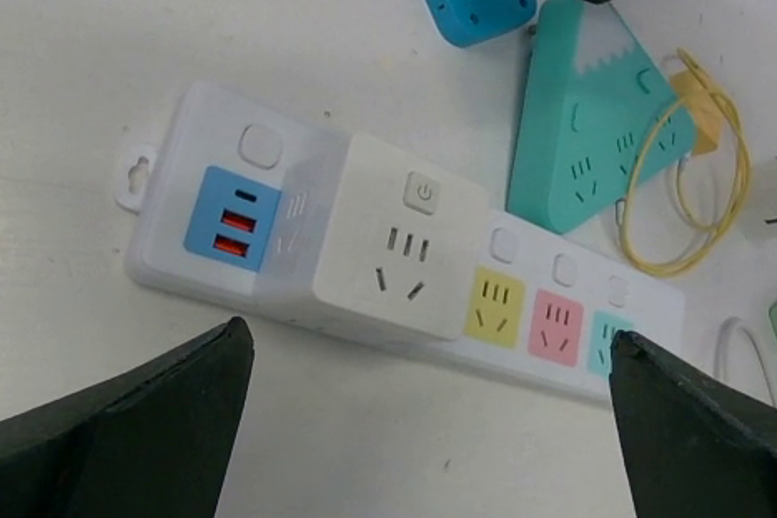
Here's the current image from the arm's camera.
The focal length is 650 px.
To remove the power strip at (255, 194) from the shot by discarding one half, left or right, which half goes? -> left
Should a planner that only sees the right half of the picture be able to grasp the power strip? -> no
